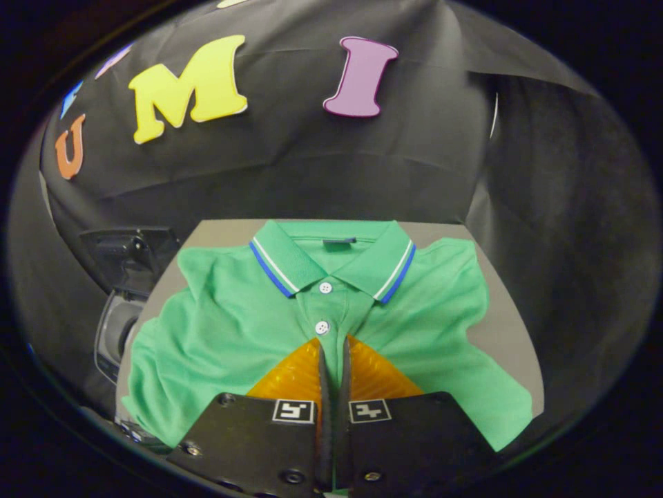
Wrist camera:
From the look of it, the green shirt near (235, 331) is 14.0 cm from the camera.
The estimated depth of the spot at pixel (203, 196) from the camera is 56.0 cm.
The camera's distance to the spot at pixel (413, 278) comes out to 17.6 cm.
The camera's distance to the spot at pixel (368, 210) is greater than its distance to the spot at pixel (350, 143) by 14.2 cm.
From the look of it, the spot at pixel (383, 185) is 57.8 cm from the camera.
